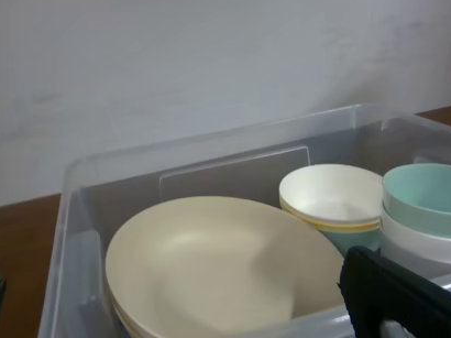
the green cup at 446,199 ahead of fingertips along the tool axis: 17.4 cm
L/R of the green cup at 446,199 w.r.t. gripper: right
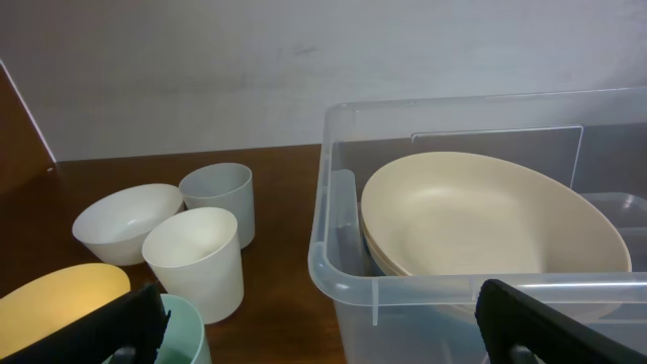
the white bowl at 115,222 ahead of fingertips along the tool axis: 27.3 cm
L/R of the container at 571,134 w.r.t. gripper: right
